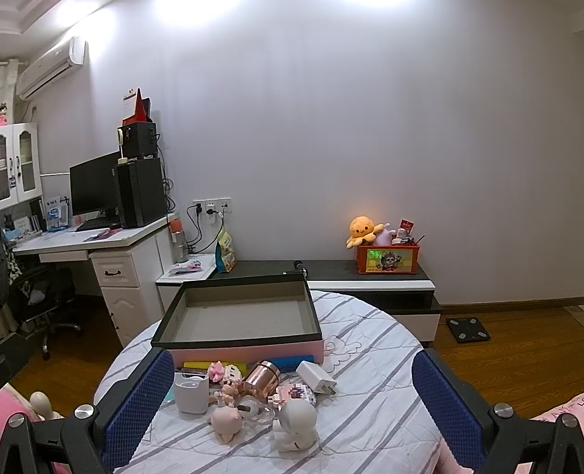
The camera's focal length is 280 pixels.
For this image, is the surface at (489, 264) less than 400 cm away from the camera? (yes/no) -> Yes.
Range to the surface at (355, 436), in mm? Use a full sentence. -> In camera coordinates, the surface at (355, 436) has a depth of 284 mm.
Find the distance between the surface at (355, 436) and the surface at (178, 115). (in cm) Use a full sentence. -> In the real scene, the surface at (355, 436) and the surface at (178, 115) are separated by 181.4 cm, point to point.
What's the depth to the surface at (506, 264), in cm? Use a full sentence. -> The camera is separated from the surface at (506, 264) by 159.0 cm.
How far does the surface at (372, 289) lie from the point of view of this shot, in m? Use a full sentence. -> The depth of the surface at (372, 289) is 1.328 m.
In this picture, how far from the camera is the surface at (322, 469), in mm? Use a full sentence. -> Along the camera's viewing axis, the surface at (322, 469) is 241 mm out.
